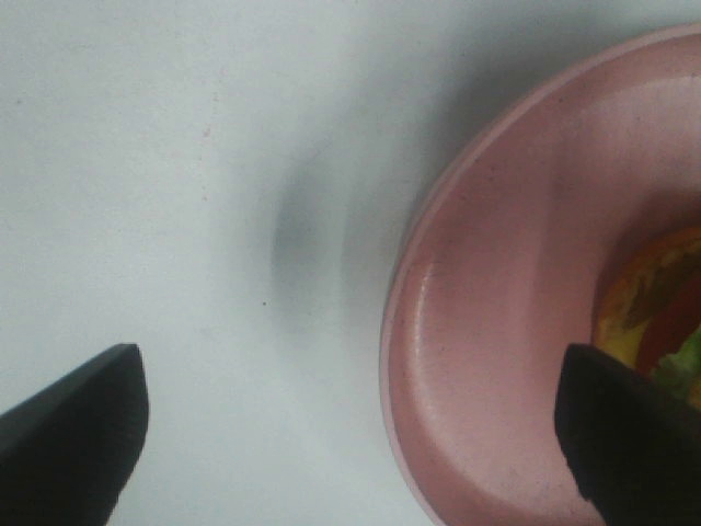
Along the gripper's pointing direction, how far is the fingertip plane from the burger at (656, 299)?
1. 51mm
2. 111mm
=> 1
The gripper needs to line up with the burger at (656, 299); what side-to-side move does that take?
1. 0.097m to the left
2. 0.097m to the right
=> 2
